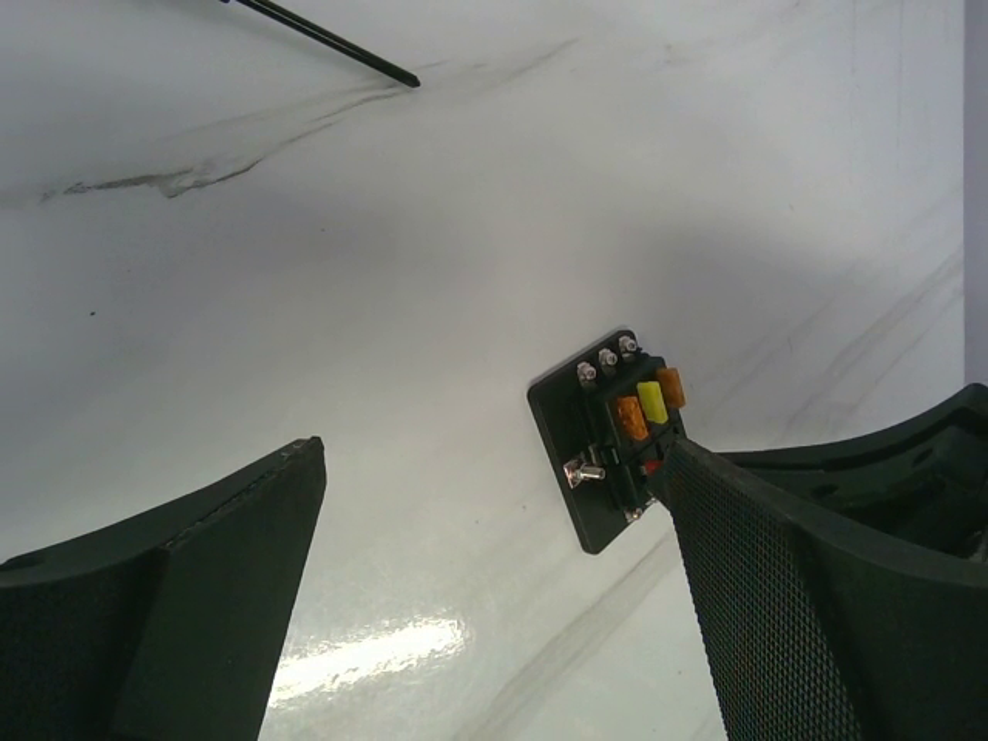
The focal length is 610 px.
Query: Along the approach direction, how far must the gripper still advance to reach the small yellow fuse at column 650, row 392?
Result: roughly 8.0cm
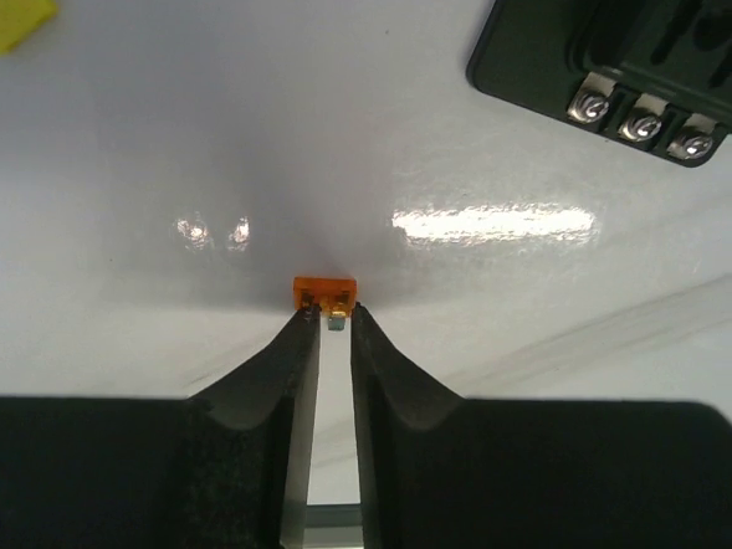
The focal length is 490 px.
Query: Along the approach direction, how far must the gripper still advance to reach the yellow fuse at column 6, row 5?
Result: roughly 2.9cm
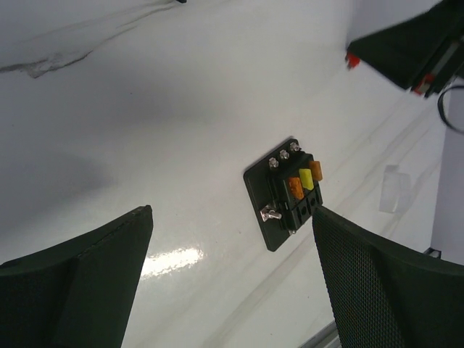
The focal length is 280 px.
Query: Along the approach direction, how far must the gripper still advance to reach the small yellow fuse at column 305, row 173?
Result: roughly 7.3cm
